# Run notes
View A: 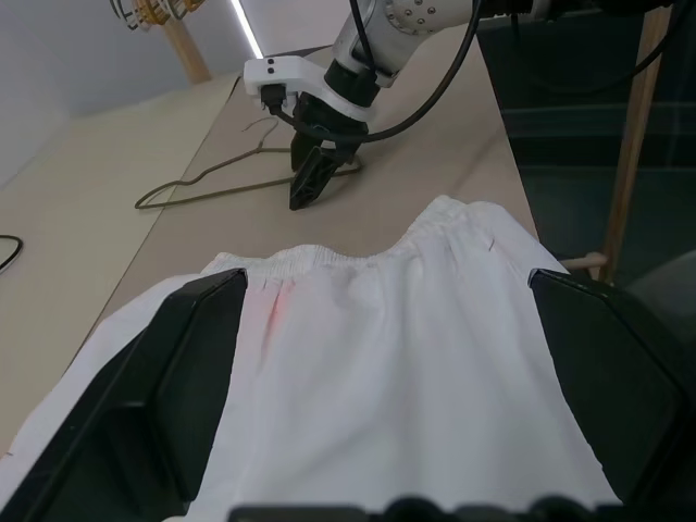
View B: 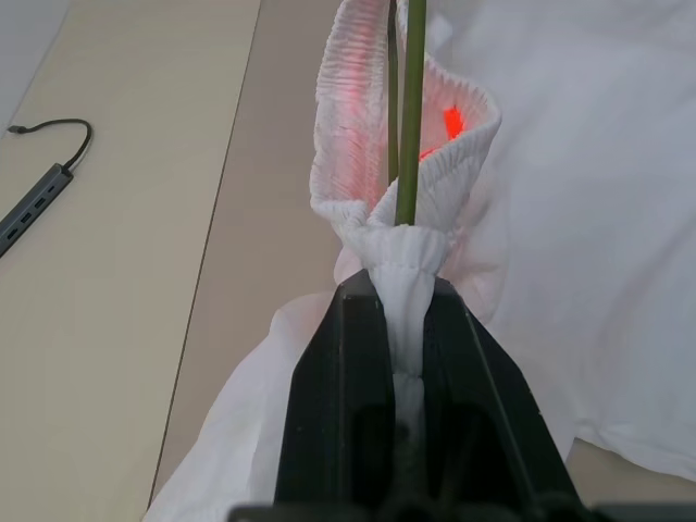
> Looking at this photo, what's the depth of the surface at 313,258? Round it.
about 28 cm
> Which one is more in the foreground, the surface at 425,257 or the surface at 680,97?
the surface at 425,257
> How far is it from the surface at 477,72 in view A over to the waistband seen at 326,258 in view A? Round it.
about 31 cm
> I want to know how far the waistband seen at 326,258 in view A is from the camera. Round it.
about 34 cm
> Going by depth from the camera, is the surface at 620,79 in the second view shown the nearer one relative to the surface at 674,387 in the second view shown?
nope
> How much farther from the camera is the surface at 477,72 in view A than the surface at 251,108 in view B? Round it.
11 cm
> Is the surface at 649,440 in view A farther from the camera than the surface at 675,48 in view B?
nope
